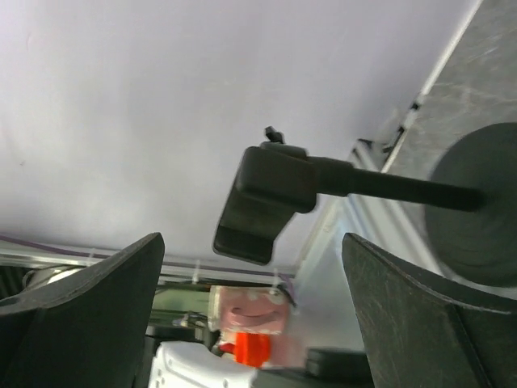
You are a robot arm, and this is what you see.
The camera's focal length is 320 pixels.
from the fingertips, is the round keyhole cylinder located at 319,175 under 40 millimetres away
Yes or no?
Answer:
not in view
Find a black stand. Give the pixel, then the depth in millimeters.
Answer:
266,198, 137 millimetres
